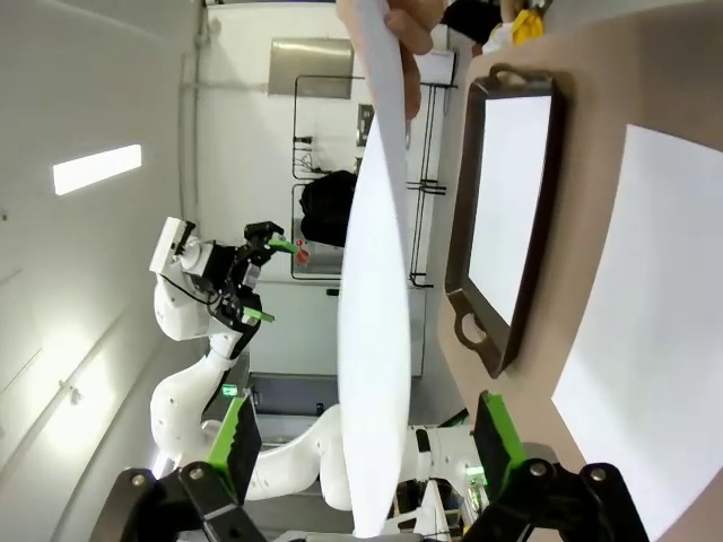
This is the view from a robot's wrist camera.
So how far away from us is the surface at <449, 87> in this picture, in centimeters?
343.9 centimeters
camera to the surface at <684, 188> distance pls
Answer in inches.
8.7 inches
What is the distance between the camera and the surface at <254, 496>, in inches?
31.8 inches
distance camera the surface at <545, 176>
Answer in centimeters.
39.4 centimeters
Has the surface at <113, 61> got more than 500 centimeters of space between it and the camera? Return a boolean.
false
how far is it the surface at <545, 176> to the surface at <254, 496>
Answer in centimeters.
84.8 centimeters
